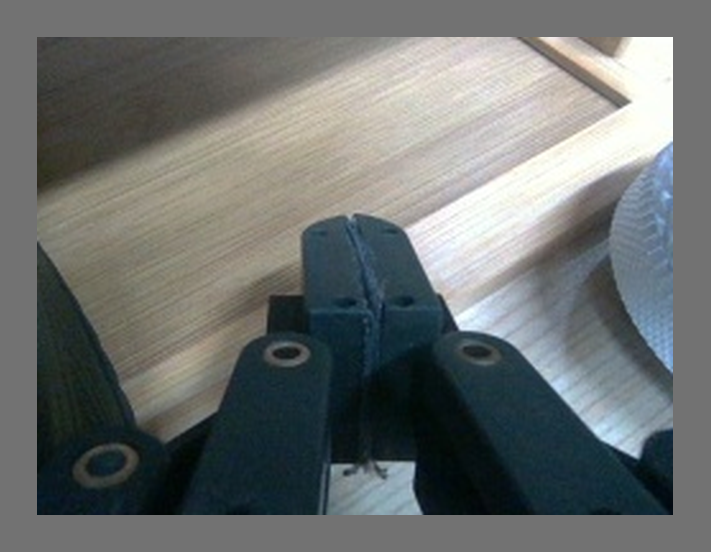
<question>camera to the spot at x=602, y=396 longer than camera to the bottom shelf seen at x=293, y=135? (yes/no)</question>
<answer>no</answer>
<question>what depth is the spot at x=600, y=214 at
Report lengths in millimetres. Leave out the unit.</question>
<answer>134</answer>
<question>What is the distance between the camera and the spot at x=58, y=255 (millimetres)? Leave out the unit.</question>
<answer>124</answer>
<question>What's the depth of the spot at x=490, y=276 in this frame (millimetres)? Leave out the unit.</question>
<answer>123</answer>
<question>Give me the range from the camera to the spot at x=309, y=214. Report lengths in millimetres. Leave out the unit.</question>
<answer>134</answer>
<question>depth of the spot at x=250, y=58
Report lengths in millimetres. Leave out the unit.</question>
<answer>164</answer>
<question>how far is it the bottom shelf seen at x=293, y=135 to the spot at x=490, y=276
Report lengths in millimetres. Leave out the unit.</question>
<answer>64</answer>
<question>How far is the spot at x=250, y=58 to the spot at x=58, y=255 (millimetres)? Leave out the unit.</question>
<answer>83</answer>
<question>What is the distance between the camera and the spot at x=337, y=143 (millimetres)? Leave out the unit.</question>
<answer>146</answer>
